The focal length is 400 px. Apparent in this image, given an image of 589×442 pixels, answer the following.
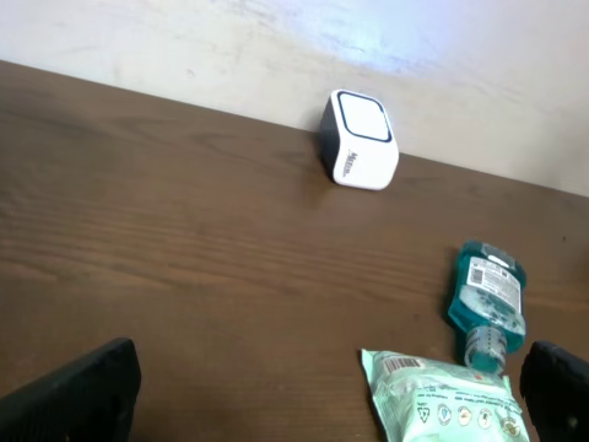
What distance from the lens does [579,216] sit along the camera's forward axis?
716 millimetres

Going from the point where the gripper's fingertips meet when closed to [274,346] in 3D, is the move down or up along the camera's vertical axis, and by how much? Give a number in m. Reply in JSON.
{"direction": "down", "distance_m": 0.057}

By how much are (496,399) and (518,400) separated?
71 mm

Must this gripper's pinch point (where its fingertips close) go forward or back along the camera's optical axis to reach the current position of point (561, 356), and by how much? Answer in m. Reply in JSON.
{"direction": "back", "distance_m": 0.018}

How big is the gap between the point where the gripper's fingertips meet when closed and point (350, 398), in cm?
20.2

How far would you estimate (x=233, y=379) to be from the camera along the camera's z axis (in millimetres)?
261

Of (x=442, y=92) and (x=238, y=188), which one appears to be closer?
(x=238, y=188)

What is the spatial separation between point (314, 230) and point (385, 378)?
187 mm

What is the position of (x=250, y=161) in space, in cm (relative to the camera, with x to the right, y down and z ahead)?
(-5.2, -7.3, 49.3)

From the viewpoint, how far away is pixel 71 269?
0.293m

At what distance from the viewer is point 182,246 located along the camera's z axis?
34.4cm

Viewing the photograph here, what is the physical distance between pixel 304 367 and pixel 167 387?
9.2 centimetres

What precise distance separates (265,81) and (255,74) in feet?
0.055

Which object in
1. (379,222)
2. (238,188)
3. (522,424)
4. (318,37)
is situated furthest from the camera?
(318,37)

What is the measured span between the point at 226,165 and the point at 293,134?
16.3 cm

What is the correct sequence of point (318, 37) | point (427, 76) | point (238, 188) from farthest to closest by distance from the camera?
point (427, 76) > point (318, 37) > point (238, 188)

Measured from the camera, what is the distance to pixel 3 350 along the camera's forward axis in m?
0.236

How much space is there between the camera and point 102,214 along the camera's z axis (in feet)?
1.135

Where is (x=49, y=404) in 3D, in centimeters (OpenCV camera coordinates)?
(-4.1, 3.1, 7.0)

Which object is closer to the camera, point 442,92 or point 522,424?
point 522,424

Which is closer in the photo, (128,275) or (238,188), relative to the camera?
(128,275)

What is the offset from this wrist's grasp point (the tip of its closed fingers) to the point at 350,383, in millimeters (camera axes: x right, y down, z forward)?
(33, 83, 189)

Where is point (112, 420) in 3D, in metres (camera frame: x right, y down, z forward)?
(-0.039, 0.043, 0.089)

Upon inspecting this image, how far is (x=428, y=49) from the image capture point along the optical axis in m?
0.578

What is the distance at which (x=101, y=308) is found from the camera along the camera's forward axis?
0.275m

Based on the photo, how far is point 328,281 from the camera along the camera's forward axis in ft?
1.188

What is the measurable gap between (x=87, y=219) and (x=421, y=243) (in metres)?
0.344
